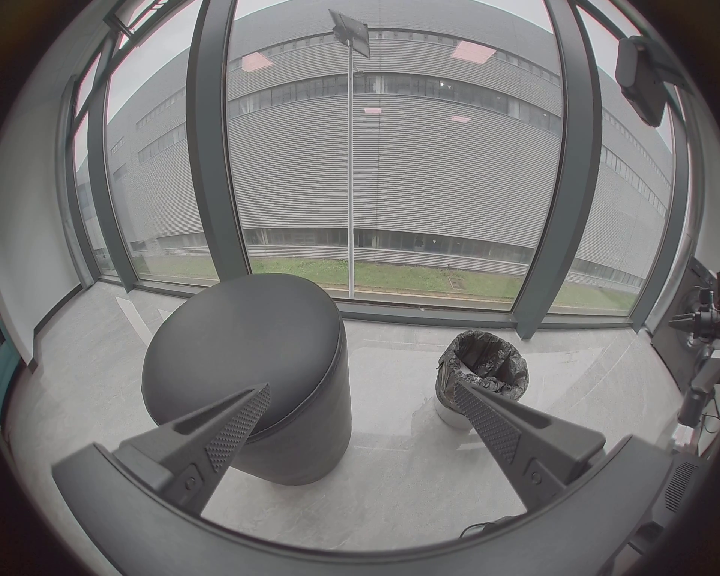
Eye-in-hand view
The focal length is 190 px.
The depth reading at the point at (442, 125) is 512 mm.
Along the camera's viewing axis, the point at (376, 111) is 513 mm out.
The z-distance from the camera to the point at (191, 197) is 728 mm.
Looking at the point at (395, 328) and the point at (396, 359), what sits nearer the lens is the point at (396, 359).
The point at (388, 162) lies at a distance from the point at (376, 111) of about 185 mm.
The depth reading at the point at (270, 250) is 848 mm.
